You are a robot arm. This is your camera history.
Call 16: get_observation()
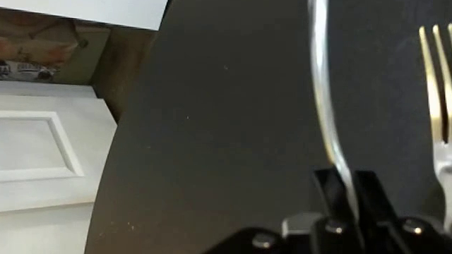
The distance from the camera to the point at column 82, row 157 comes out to 174 centimeters.
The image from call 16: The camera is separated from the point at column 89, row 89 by 209 centimeters.
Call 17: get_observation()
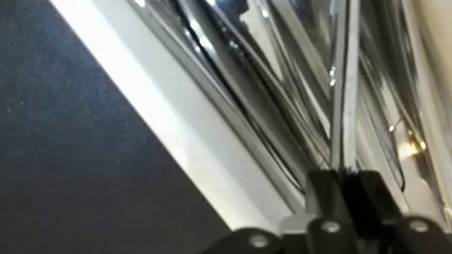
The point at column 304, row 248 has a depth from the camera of 12 centimeters.
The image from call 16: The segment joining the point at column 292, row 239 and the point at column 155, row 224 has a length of 25 centimeters.
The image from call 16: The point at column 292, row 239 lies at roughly 13 centimeters from the camera.
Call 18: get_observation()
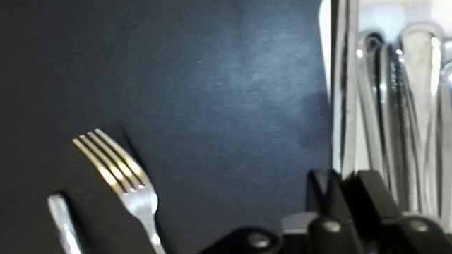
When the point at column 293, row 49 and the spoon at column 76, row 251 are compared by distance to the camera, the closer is the point at column 293, row 49.
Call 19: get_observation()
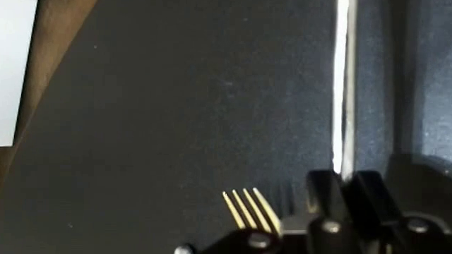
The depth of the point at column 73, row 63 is 33 centimeters.
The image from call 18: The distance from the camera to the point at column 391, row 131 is 27 centimeters.
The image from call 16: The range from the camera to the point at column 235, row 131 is 30 centimeters.
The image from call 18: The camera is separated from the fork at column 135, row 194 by 34 centimeters.
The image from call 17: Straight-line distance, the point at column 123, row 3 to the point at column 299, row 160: 8 centimeters.
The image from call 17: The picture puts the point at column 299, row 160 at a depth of 20 centimeters.
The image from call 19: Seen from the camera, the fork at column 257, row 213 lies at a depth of 24 centimeters.
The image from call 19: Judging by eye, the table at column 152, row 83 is 29 centimeters from the camera.
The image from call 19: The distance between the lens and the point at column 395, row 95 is 21 centimeters.
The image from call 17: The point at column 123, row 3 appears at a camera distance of 18 centimeters.
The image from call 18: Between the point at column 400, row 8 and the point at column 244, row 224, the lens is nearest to the point at column 400, row 8.
